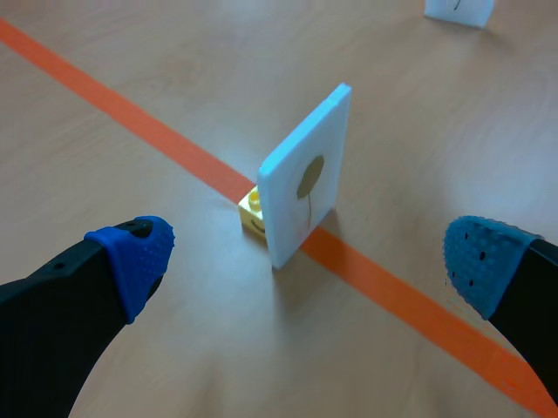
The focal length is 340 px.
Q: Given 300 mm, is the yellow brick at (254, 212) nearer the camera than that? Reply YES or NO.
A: YES
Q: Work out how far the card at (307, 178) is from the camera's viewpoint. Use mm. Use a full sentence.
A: The card at (307, 178) sits 147 mm from the camera.
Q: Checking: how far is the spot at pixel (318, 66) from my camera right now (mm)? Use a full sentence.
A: The distance between the lens and the spot at pixel (318, 66) is 266 mm.
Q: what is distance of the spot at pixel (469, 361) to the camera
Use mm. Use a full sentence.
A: The distance between the lens and the spot at pixel (469, 361) is 158 mm.
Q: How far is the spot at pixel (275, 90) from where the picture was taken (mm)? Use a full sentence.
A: The distance from the camera to the spot at pixel (275, 90) comes out to 251 mm.
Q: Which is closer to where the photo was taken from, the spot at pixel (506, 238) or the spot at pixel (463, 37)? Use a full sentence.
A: Of the spot at pixel (506, 238) and the spot at pixel (463, 37), the shallower in depth is the spot at pixel (506, 238).
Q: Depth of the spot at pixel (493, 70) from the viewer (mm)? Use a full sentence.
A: The distance between the lens and the spot at pixel (493, 70) is 268 mm.
